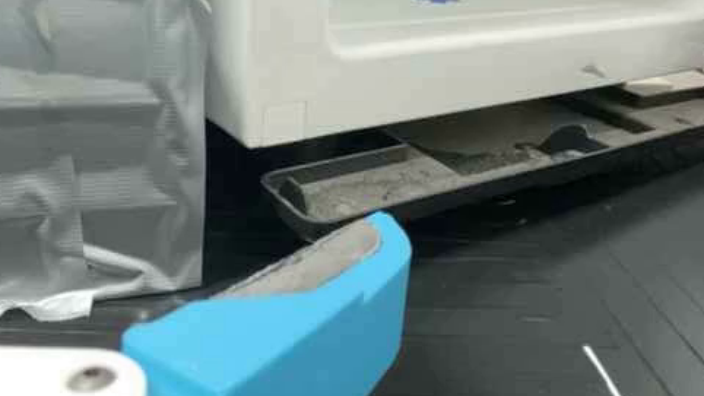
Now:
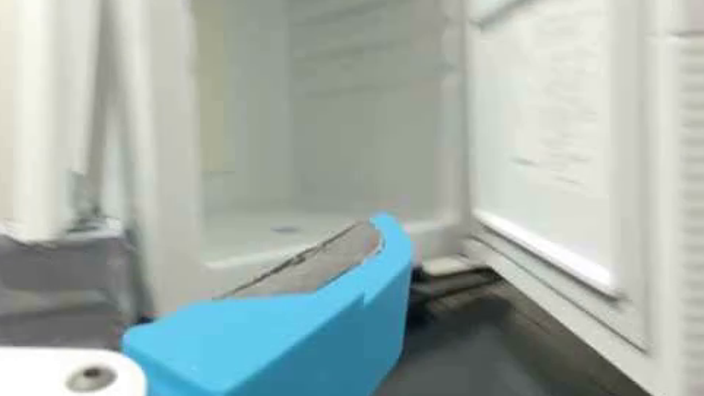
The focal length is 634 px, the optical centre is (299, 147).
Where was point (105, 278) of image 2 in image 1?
[152, 56]
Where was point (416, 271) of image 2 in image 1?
[623, 87]
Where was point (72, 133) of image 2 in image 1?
out of view
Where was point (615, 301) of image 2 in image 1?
out of view
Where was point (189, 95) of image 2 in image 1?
out of view
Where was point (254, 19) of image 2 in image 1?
out of view
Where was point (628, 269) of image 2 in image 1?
out of view
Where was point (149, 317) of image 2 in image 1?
[226, 130]
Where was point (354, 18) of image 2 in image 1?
out of view
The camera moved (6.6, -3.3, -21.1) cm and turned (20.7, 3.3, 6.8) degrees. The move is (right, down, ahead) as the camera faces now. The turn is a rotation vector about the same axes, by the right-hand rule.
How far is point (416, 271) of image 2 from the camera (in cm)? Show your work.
Match in image 1: (623, 87)
Lens distortion: small
Without the rotation = (623, 87) rotated by (-20.7, -3.3, -6.8) degrees = (589, 282)
Parallax in x = 589 - 416 = 173 px
Pixels from centre = 589 - 299 = 290 px
Depth = (focal length * move right - pixels from centre * move ahead) / parallax = (634 * 6.6 - 290 * (-21.1)) / 173 = (4184.4 - (-6119)) / 173 = 10303.4 / 173 = 59.6 cm
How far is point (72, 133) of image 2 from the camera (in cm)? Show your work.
Match in image 1: out of view, so can't triangulate
Depth: about 44.0 cm
